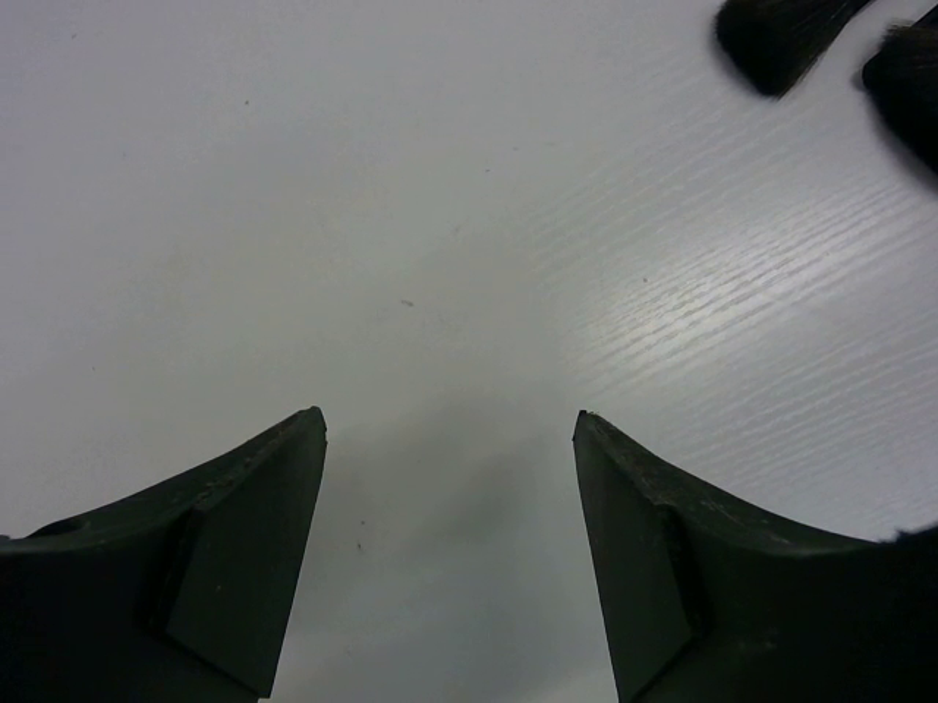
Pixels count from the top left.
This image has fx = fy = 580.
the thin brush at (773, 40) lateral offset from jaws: right 4.4 inches
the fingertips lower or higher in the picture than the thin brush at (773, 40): lower
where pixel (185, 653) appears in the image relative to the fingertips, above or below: below
